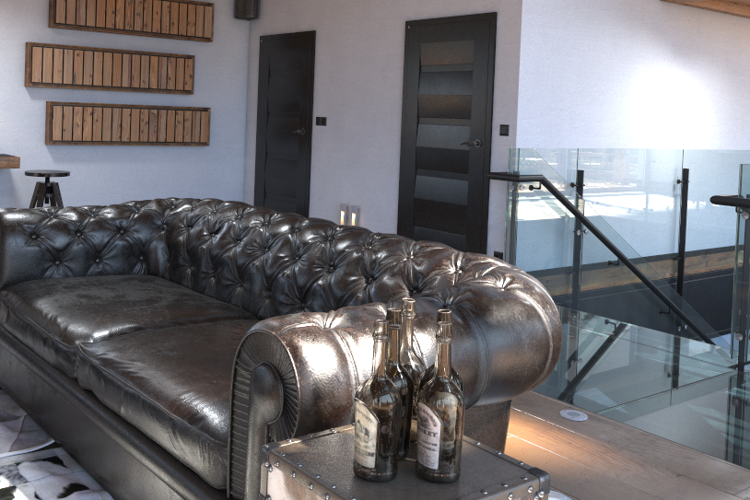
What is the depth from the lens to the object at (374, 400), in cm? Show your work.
Opposite edges: (381, 319), (374, 481)
Actual size across the view ~ 30.0 cm
Size in the image = sqrt((381 - 374)**2 + (481 - 319)**2) = 162 px
Focal length ~ 820 px
Distance from the camera = focal length * actual size / size in the image = 820 * 30.0 / 162 = 151.9 cm
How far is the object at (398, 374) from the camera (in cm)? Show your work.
Opposite edges: (388, 309), (408, 449)
Actual size across the view ~ 27.8 cm
Size in the image = sqrt((408 - 388)**2 + (449 - 309)**2) = 141 px
Distance from the camera = focal length * actual size / size in the image = 820 * 27.8 / 141 = 161.7 cm
